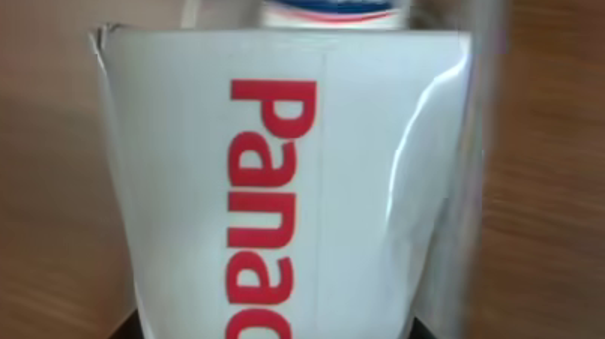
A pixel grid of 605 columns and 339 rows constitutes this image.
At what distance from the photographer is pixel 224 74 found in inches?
2.43

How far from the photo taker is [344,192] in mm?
64

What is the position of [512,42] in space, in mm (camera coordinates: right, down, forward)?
(120, -73, 278)

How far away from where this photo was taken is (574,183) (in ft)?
0.894

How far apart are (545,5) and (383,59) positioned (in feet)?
0.853

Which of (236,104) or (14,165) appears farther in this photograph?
(14,165)

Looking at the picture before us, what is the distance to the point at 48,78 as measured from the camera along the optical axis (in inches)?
13.38

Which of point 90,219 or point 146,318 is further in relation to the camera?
point 90,219

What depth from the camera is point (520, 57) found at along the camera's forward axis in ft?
0.910

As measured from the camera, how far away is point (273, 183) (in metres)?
0.063

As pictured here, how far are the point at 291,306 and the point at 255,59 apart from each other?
0.107 feet

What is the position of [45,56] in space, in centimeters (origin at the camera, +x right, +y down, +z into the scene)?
(-18.7, -8.2, 34.0)

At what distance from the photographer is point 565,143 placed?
10.75 inches

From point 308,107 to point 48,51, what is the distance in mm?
343

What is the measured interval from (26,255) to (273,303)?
34.1 centimetres

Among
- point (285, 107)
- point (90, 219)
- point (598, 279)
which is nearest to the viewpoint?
point (285, 107)

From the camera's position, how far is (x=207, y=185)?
0.208 feet
